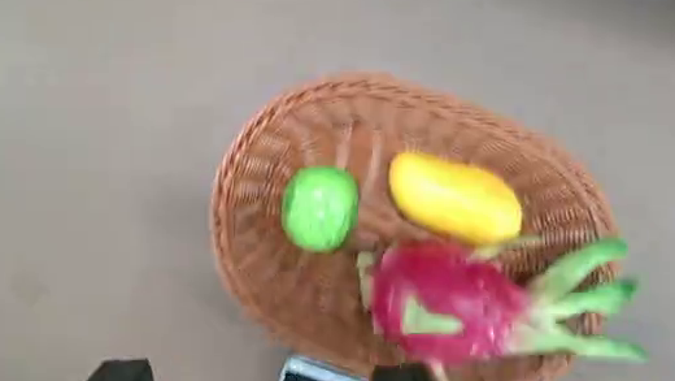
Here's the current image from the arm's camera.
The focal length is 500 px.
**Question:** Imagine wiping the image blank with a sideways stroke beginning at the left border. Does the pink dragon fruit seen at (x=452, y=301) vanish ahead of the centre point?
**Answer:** no

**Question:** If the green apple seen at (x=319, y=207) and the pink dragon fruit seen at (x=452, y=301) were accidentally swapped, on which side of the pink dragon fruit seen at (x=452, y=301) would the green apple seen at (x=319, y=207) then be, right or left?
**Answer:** right

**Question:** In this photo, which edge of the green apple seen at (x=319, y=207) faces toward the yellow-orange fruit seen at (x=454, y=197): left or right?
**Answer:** right

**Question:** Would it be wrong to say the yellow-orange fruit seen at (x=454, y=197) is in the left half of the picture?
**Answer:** yes

